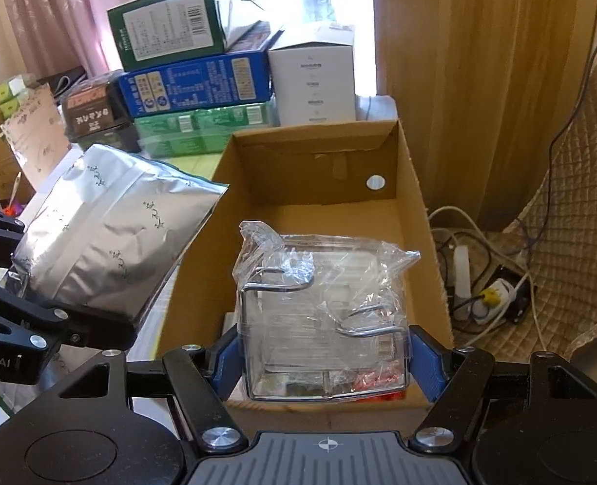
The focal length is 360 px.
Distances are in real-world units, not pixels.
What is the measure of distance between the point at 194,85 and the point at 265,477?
59.6 centimetres

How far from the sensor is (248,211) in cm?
48.8

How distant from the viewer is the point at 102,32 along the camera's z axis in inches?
51.91

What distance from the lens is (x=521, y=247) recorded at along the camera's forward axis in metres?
0.761

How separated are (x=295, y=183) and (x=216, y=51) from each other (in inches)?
9.62

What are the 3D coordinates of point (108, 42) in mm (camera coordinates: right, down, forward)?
(-916, -935, 1369)

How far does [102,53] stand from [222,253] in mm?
1597

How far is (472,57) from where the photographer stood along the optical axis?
1.988 feet

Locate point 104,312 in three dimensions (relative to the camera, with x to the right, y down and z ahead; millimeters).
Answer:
(-95, 34, 158)

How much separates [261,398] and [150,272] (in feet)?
0.294

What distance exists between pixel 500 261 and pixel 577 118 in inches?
14.49

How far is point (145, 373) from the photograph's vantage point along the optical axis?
3.29 inches

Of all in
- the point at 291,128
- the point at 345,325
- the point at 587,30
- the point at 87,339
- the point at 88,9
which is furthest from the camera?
the point at 88,9

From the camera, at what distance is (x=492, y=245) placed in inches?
31.34

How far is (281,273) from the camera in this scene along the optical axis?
128 millimetres

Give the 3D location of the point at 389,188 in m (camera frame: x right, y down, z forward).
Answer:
(0.121, -0.072, 0.478)

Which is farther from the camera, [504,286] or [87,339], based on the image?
[504,286]

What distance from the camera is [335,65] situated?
19.69 inches

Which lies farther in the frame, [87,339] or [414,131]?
[414,131]

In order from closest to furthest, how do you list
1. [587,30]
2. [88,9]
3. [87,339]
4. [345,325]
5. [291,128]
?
[345,325]
[87,339]
[291,128]
[587,30]
[88,9]

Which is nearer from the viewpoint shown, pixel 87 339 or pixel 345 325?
pixel 345 325

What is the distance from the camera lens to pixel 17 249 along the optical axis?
141 mm

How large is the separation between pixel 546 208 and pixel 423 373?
79.0 cm
